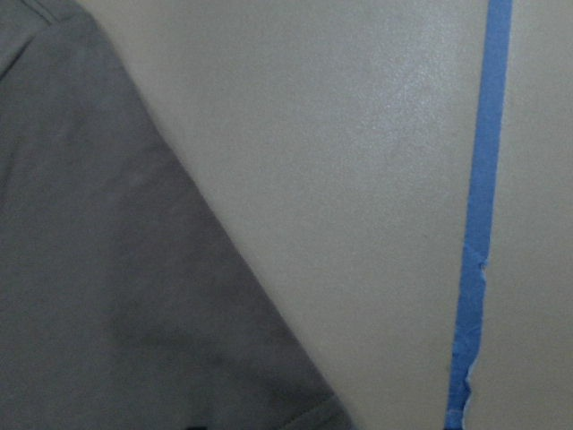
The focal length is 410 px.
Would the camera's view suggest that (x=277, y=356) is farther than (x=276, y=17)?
No

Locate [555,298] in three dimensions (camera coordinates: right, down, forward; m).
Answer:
(0.105, 0.034, 0.163)

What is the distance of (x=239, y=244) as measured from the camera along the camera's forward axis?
6.80 inches

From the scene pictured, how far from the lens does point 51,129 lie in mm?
185

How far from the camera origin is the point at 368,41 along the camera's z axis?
7.25 inches

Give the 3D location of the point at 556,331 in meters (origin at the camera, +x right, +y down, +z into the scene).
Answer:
(0.105, 0.046, 0.161)

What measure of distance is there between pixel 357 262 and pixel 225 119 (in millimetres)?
84

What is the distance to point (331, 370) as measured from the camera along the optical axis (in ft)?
0.534

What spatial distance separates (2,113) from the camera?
7.39 inches

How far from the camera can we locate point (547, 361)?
0.159m

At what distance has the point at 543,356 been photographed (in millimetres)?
159

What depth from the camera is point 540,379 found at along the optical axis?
0.519 ft

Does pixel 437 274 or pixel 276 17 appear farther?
pixel 276 17

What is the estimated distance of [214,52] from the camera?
187 millimetres

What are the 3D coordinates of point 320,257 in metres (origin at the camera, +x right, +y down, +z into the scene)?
(0.013, 0.018, 0.170)

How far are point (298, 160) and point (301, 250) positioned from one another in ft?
0.126

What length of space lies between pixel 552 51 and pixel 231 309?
6.94 inches

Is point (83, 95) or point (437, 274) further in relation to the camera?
point (83, 95)

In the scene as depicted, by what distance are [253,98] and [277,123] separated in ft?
0.052

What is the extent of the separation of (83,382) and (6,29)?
16.6 cm

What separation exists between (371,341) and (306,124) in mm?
94
